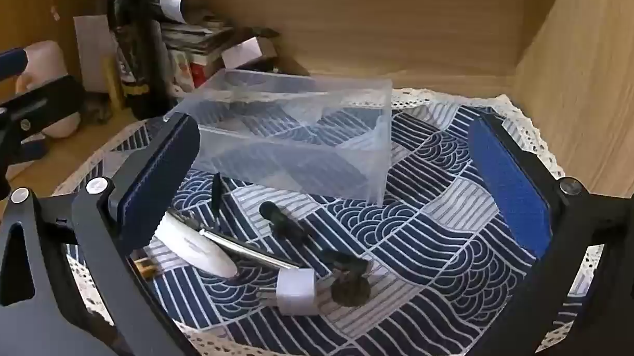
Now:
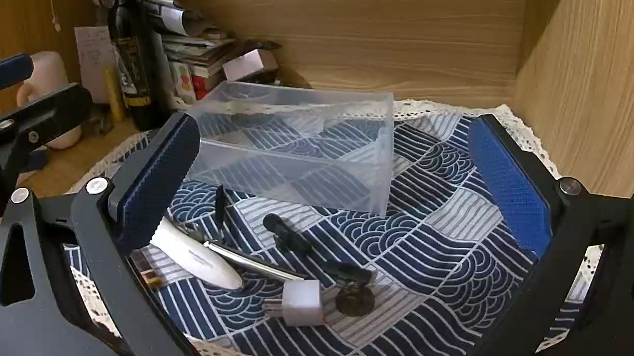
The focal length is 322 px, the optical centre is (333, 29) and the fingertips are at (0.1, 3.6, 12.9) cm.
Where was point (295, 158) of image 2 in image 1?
[293, 145]
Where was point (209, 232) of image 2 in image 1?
[205, 220]
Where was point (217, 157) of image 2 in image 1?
[215, 144]
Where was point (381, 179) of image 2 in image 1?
[378, 168]
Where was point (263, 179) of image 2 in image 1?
[260, 167]
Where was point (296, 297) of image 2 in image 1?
[291, 287]
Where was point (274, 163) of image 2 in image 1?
[271, 151]
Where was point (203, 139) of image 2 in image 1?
[202, 127]
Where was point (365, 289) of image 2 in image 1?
[361, 279]
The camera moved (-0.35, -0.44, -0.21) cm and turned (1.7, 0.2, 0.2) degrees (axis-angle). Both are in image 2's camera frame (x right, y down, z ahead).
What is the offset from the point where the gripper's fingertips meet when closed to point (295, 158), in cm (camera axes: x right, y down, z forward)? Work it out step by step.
Match in image 1: (293, 145)
Lens distortion: small
Without the rotation = (293, 145) rotated by (-1.7, -0.2, -0.2) degrees = (292, 156)
Shift in x = 292 − 295 = -3 px, too small to triangulate
Estimated depth ≈ 29.9 cm
Right of the camera ≈ -3.8 cm
Down from the camera ≈ 12.8 cm
From the fingertips = (right, down, depth) − fingertips = (-3.8, 12.8, 29.9) − (0.1, 3.6, 12.9) = (-3.9, 9.2, 17.0) cm
Would closing now pinch that exact spot? no
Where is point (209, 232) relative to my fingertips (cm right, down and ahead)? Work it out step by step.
Match in image 1: (205, 220)
Lens distortion: too large to triangulate
Estimated depth ≈ 26.7 cm
Right of the camera ≈ -13.0 cm
Down from the camera ≈ 21.3 cm
From the fingertips = (right, down, depth) − fingertips = (-13.0, 21.3, 26.7) − (0.1, 3.6, 12.9) = (-13.1, 17.7, 13.8) cm
Would closing now pinch that exact spot? no
